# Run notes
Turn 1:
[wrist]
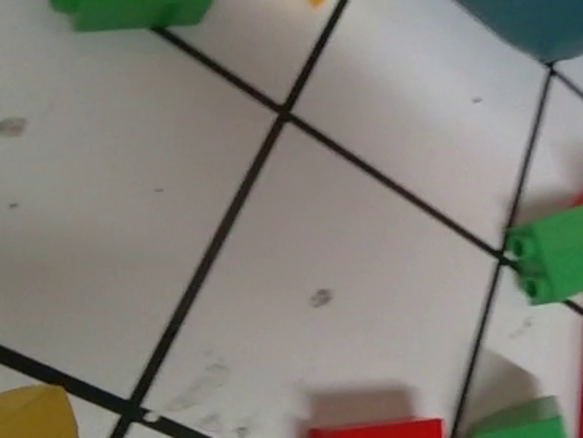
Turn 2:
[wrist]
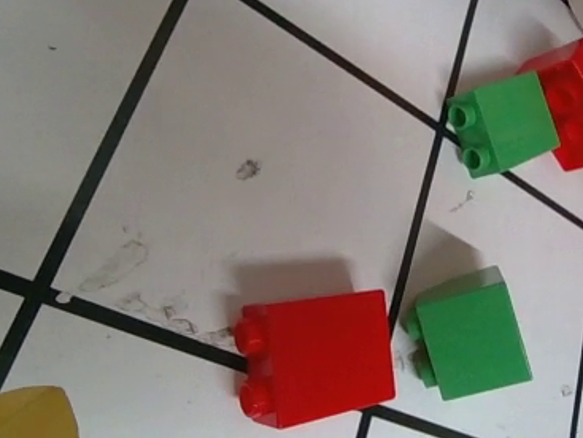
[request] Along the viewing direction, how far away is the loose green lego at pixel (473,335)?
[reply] That's 0.188 metres.
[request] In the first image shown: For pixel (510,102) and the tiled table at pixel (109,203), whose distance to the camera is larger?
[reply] Pixel (510,102) lies farther out.
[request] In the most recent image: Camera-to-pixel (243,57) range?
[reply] 0.187 metres.
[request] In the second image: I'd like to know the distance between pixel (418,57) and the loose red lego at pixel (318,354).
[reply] Looks like 0.115 metres.
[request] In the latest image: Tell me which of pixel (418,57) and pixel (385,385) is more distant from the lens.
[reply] Looks like pixel (418,57).
